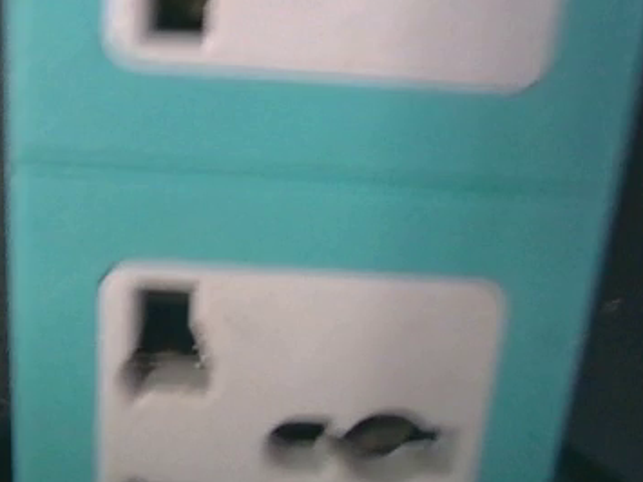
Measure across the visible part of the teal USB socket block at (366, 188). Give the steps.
Physical size ≈ 5.0 cm
Edge pixels: (9, 188), (614, 188)
Apparent size = 614 - 9 = 605 px
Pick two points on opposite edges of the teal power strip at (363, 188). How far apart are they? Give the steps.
Physical size ≈ 5.0 cm
Edge pixels: (9, 188), (614, 188)
Apparent size = 614 - 9 = 605 px
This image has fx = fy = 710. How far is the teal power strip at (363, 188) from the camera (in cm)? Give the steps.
Depth = focal length * physical size / apparent size = 710 * 5.0 / 605 = 5.9 cm
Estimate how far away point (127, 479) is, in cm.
6.3
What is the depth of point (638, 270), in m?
0.091
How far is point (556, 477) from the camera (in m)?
0.068
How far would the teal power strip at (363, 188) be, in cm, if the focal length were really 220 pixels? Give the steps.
Depth = focal length * physical size / apparent size = 220 * 5.0 / 605 = 1.8 cm
